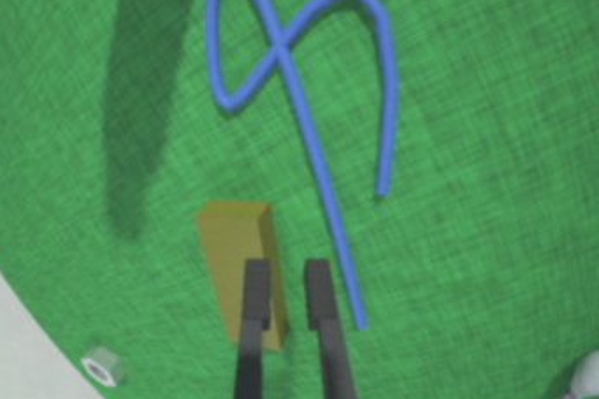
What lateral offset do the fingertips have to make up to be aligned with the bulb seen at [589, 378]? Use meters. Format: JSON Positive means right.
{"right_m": 0.181}

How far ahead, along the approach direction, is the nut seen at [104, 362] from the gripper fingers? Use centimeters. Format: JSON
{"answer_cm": 6.1}

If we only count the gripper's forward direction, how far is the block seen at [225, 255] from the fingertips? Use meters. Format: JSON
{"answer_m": 0.052}

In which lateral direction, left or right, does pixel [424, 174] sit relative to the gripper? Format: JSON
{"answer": "right"}

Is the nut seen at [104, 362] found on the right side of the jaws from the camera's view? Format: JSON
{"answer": false}

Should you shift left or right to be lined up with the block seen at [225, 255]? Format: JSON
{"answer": "left"}

